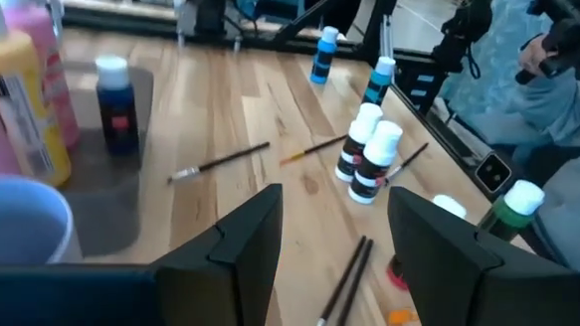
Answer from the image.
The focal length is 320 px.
Query: Should the camera pan left to bring the yellow bottle at (14, 64) to the centre of the shot?
Result: yes
Query: Is it false that the yellow bottle at (14, 64) sits left of the photo's centre?
Result: no
